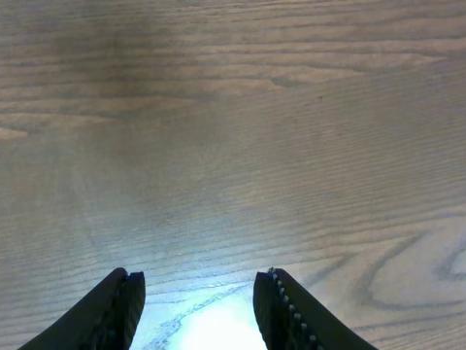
<question>what sideways move puts the gripper in line with the wooden side board seen at (332,180)?</question>
<answer>Right: 13.5cm.</answer>
<question>how far ahead along the gripper direction is the wooden side board seen at (332,180)</question>
<answer>Approx. 21.7cm.</answer>
